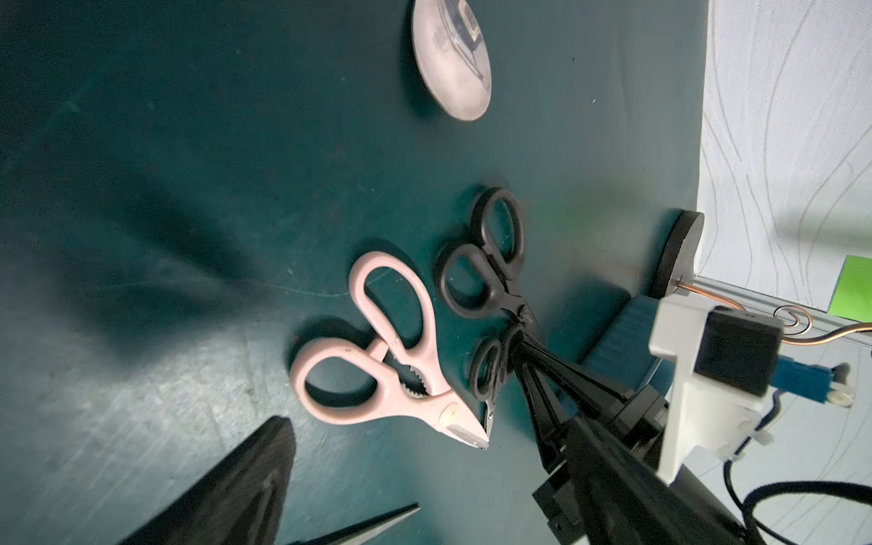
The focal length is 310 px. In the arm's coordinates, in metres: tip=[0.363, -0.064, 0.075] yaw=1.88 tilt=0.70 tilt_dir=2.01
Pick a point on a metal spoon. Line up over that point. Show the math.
Metal spoon: pixel (452, 59)
Where the gripper would land: (351, 348)
Error right in the picture ≈ 0.050 m
Error up in the picture ≈ 0.107 m
Picture right, in the arm's axes = (cos(yaw), sin(yaw)) = (cos(1.88), sin(1.88)) = (-0.304, 0.953)
Picture up, in the arm's axes = (-sin(yaw), cos(yaw)) = (-0.953, -0.304)
Move = error right × picture right + error up × picture up = 0.050 × (-0.304, 0.953) + 0.107 × (-0.953, -0.304) = (-0.117, 0.015) m
Target = tip + move = (0.363, -0.064) + (-0.117, 0.015) = (0.246, -0.049) m
Length of the move = √((-0.117)² + 0.015²) = 0.118 m
Lined up to begin with (within 0.02 m)? 0.118 ≥ 0.02, so no
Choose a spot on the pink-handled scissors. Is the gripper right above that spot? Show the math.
Pink-handled scissors: pixel (440, 409)
Where the gripper would land: (351, 348)
Error right in the picture ≈ 0.054 m
Error up in the picture ≈ -0.071 m
Picture right, in the arm's axes = (cos(yaw), sin(yaw)) = (cos(1.88), sin(1.88)) = (-0.304, 0.953)
Picture up, in the arm's axes = (-sin(yaw), cos(yaw)) = (-0.953, -0.304)
Move = error right × picture right + error up × picture up = 0.054 × (-0.304, 0.953) + (-0.071) × (-0.953, -0.304) = (0.051, 0.073) m
Target = tip + move = (0.363, -0.064) + (0.051, 0.073) = (0.414, 0.009) m
Length of the move = √(0.051² + 0.073²) = 0.089 m
Lined up (within 0.02 m)? 0.089 ≥ 0.02, so no
